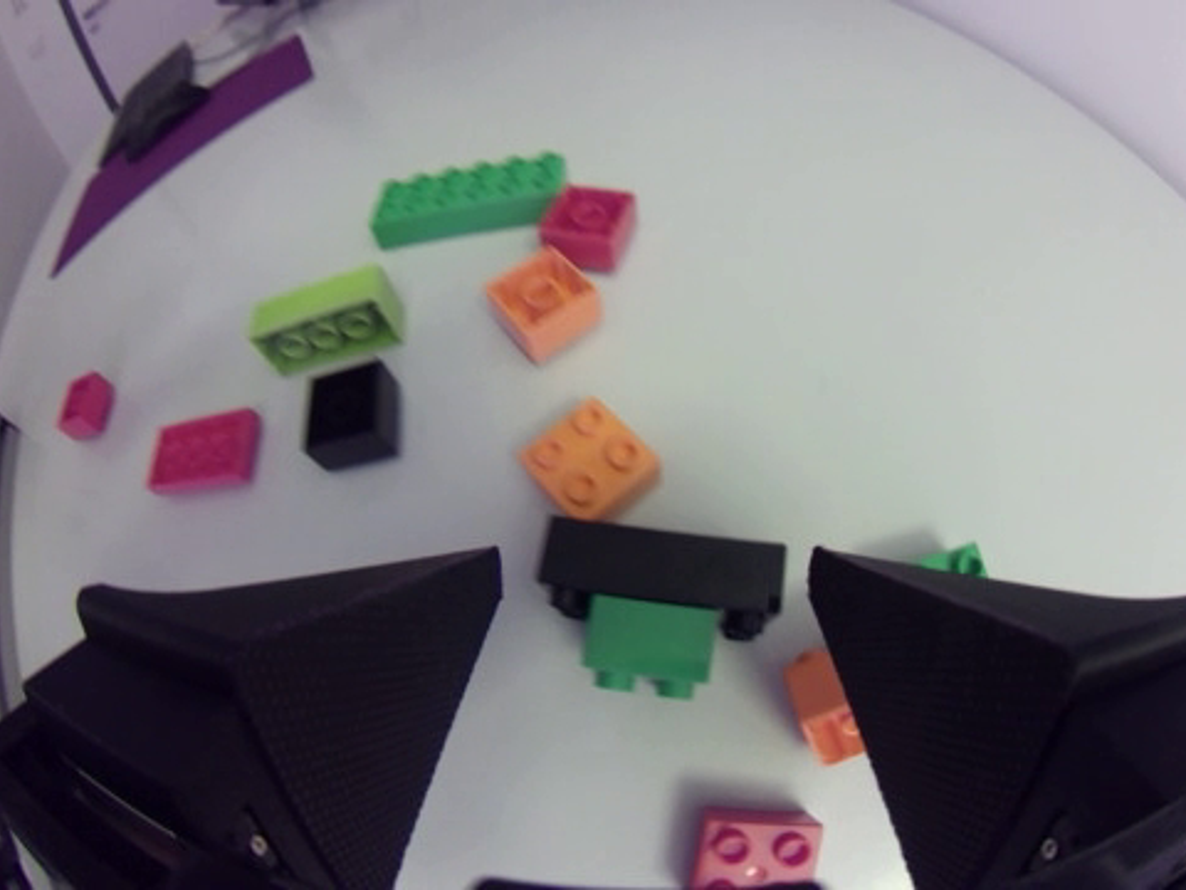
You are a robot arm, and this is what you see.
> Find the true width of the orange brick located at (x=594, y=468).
2.9 cm
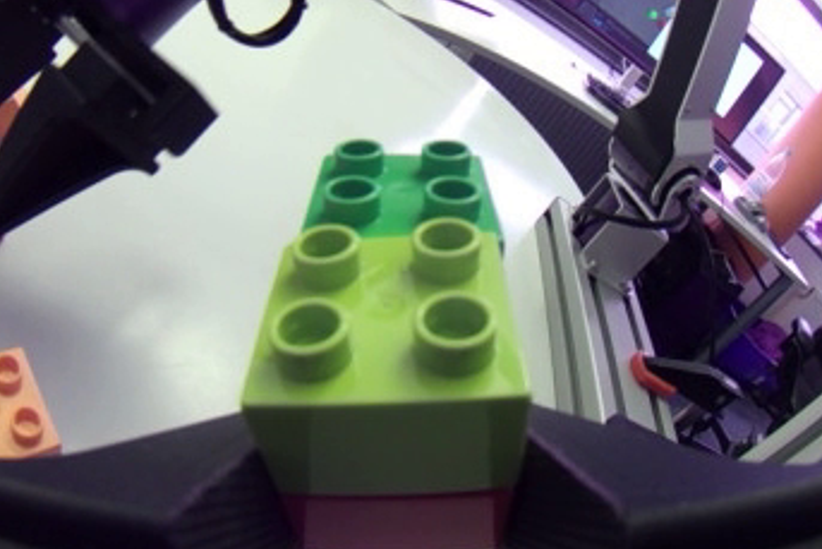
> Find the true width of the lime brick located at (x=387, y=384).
3.5 cm
